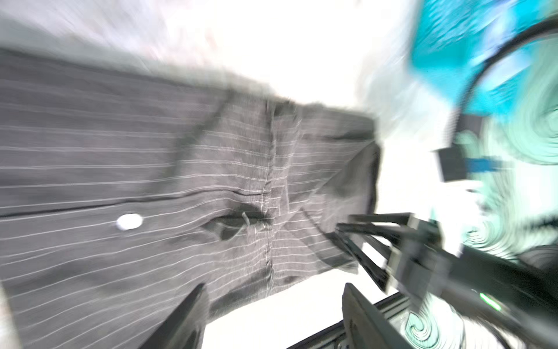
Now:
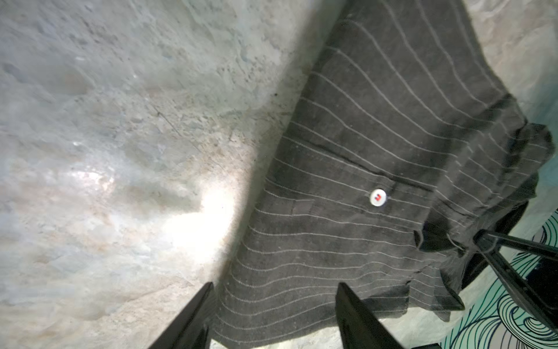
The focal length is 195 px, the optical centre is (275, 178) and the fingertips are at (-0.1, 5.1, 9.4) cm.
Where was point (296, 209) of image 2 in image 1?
[49, 264]
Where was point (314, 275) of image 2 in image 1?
[121, 304]
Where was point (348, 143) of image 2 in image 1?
[55, 197]
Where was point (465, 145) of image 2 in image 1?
[195, 150]
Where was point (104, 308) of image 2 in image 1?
out of view
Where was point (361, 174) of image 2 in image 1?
[92, 213]
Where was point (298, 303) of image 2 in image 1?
[122, 332]
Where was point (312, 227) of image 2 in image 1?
[86, 268]
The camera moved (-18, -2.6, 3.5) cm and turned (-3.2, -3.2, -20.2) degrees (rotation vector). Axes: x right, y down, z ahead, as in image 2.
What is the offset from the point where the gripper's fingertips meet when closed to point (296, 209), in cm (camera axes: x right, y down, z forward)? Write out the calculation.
In image 1: (49, 264)
Lens distortion: small
With the camera's turn undone = (49, 264) rotated by (3.2, 3.2, 20.2) degrees = (63, 172)
Shift in x = 63 - 296 = -233 px
Pixels from centre = 63 - 275 = -212 px
Depth = (focal length · move right - pixels from centre · move ahead) / shift = (195 · (-18) - (-212) · 3.5) / (-233) = (-3510 - (-742)) / (-233) = -2768 / (-233) = 11.9 cm
Right of the camera ≈ 1.3 cm
Down from the camera ≈ 1.7 cm
Offset = (right, down, depth) - fingertips = (1.3, 1.7, 11.9) - (-0.1, 5.1, 9.4) = (1.4, -3.4, 2.5) cm
Between the fingers? no
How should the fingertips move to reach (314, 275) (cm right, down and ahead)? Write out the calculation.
In image 1: (121, 304)
Lens distortion: small
With the camera's turn undone = (121, 304) rotated by (3.2, 3.2, 20.2) degrees = (112, 230)
Shift in x = 112 - 314 = -202 px
Pixels from centre = 112 - 275 = -163 px
Depth = (focal length · move right - pixels from centre · move ahead) / shift = (195 · (-18) - (-163) · 3.5) / (-202) = (-3510 - (-570.5)) / (-202) = -2939.5 / (-202) = 14.6 cm
Right of the camera ≈ 2.9 cm
Down from the camera ≈ 6.7 cm
Offset = (right, down, depth) - fingertips = (2.9, 6.7, 14.6) - (-0.1, 5.1, 9.4) = (3.0, 1.6, 5.2) cm
Between the fingers? no
